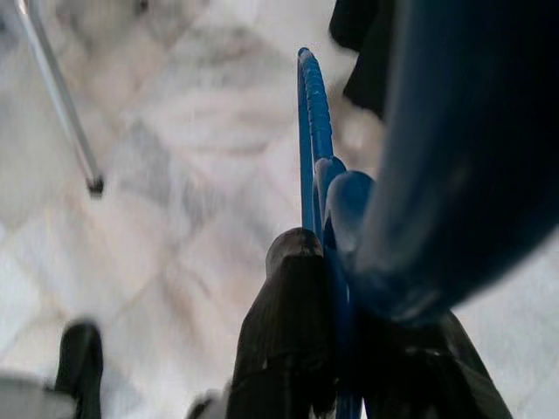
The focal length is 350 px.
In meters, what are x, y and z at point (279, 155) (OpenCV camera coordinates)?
(0.003, -0.101, 0.724)

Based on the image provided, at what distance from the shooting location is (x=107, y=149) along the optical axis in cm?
73.5

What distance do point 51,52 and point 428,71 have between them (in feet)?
2.117

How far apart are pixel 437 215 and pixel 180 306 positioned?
63.7cm

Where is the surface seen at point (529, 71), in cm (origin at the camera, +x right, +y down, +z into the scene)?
(5.4, -2.9, 7.5)

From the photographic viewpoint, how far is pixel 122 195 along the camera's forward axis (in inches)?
27.89

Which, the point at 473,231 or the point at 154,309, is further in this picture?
the point at 154,309

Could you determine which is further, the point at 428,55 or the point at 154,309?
the point at 154,309

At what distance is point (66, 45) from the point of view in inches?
32.15

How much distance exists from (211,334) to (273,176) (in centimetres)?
32.2

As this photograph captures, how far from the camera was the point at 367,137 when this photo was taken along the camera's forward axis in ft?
2.403

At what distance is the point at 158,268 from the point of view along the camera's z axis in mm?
671

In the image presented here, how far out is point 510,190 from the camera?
0.264ft

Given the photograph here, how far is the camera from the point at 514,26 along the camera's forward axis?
75mm

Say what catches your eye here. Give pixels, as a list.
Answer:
- blue plastic hanger (313,130)

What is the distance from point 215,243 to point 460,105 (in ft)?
2.065

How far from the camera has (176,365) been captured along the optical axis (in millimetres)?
629
